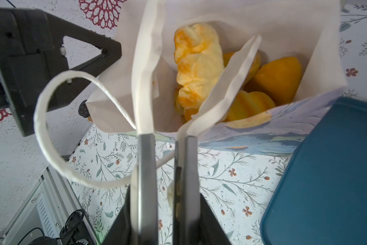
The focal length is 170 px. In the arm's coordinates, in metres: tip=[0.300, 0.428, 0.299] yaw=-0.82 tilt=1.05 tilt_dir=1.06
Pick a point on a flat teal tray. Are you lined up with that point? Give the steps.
Flat teal tray: pixel (345, 181)
Spot straight below the gripper: (235, 203)
Error right in the image ~ 0.163 m
Error up in the image ~ 0.025 m
Image right, in the arm's axes = (cos(yaw), sin(yaw)) = (cos(-0.82), sin(-0.82)) = (0.682, -0.731)
Image up, in the arm's axes = (-sin(yaw), cos(yaw)) = (0.731, 0.682)
Move = error right * image right + error up * image up = 0.163 * (0.682, -0.731) + 0.025 * (0.731, 0.682) = (0.129, -0.102) m
New position = tip + move = (0.300, 0.428) + (0.129, -0.102) = (0.429, 0.326) m
Length of the move = sqrt(0.129**2 + (-0.102)**2) = 0.164 m
Lined up (within 0.02 m)? 0.164 >= 0.02, so no
